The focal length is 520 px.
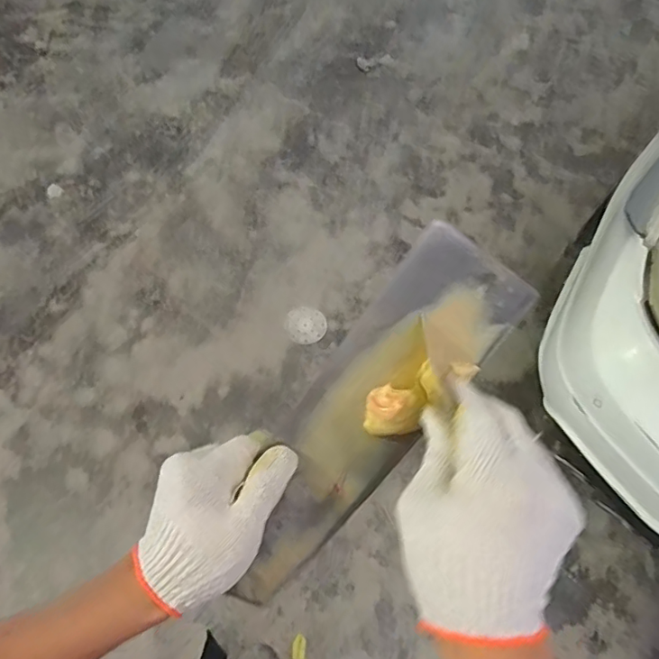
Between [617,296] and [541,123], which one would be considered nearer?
[617,296]

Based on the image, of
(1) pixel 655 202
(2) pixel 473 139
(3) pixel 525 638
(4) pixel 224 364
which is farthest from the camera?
(2) pixel 473 139

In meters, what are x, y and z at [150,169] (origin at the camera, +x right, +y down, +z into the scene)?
(-0.737, -0.653, 2.073)

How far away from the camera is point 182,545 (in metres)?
0.334

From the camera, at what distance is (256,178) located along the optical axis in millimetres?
2037

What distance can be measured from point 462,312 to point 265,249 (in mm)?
1598

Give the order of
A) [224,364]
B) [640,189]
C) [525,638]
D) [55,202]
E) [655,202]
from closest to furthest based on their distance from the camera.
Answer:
[525,638], [655,202], [640,189], [224,364], [55,202]

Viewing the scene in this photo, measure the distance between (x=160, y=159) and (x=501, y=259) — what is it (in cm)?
140.4

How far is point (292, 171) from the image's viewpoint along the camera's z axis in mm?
2082

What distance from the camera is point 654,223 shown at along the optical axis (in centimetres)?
104.0

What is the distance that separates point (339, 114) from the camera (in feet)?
7.389

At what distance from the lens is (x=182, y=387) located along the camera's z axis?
1.640m

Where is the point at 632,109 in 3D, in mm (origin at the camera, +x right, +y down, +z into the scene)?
(1320, -964, 2333)

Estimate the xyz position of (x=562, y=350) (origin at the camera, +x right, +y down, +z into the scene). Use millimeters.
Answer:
(520, 46, 1188)

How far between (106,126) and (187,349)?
117.2 cm

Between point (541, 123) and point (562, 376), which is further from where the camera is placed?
point (541, 123)

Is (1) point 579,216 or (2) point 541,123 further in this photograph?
(2) point 541,123

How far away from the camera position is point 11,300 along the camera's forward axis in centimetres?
171.3

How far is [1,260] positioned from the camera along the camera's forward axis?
5.736 feet

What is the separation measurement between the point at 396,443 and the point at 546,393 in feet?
3.316

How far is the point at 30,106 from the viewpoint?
7.110ft

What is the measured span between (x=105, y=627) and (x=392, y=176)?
1.990 meters

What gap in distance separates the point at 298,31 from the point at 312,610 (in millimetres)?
2470
